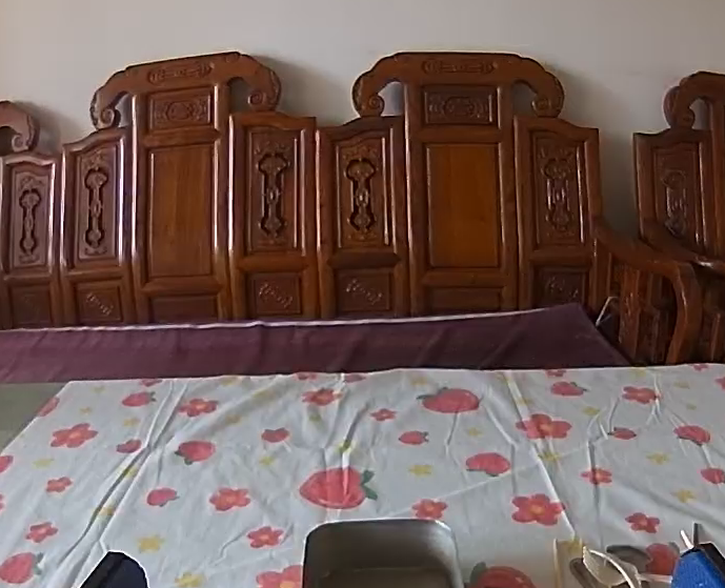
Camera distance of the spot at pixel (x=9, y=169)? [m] 1.63 meters
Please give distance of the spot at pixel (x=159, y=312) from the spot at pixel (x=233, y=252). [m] 0.25 meters
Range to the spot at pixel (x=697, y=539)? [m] 0.53 meters
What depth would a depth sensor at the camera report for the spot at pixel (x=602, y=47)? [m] 1.53 meters
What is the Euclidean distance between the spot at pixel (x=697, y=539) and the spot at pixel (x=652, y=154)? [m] 1.24 meters
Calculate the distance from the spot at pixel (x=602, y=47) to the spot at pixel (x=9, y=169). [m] 1.64 meters
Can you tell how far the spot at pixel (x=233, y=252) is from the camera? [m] 1.59 meters
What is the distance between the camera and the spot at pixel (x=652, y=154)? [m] 1.53 meters
